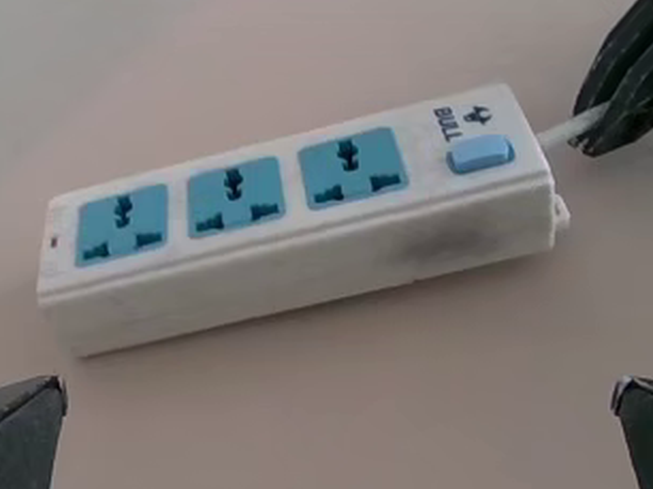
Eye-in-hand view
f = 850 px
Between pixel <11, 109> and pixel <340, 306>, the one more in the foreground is pixel <340, 306>.
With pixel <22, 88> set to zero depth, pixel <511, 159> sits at -6.0 inches.
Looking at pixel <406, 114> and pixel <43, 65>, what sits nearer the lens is pixel <406, 114>.
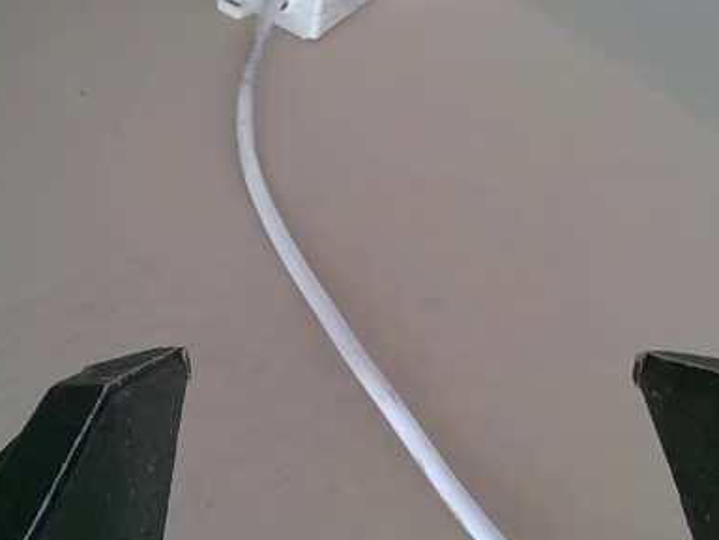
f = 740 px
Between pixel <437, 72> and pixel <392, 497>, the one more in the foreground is pixel <392, 497>.
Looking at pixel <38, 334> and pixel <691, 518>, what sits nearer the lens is pixel <691, 518>.
